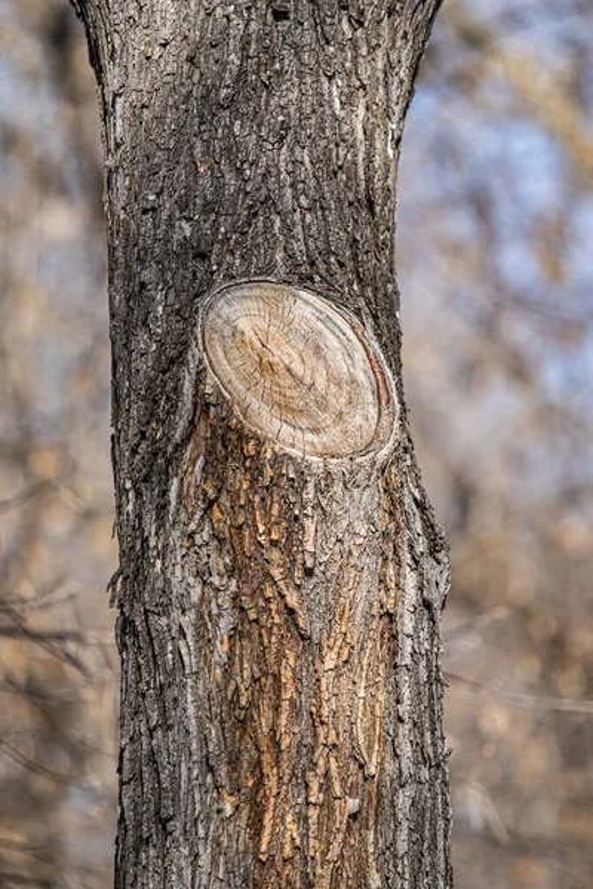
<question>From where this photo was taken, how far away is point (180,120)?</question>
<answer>~1.5 m</answer>
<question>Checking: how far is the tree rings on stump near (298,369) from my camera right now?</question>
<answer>~1.3 m</answer>
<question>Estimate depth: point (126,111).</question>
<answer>~1.5 m</answer>
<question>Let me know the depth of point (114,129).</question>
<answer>~1.5 m</answer>
